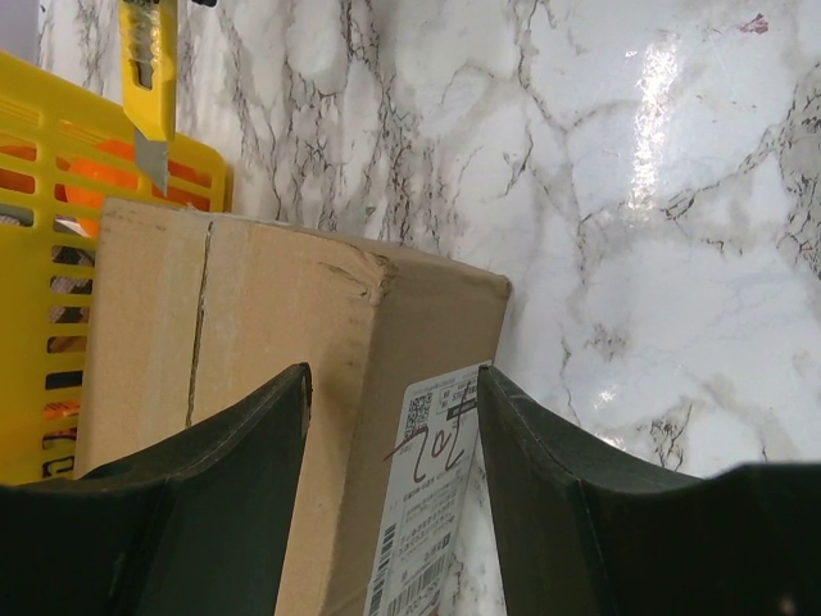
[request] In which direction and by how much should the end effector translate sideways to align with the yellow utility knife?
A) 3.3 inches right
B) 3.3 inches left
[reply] B
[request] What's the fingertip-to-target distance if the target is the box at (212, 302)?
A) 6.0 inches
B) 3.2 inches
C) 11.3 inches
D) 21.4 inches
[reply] B
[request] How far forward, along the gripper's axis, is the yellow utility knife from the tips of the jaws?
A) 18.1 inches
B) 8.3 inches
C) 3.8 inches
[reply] C
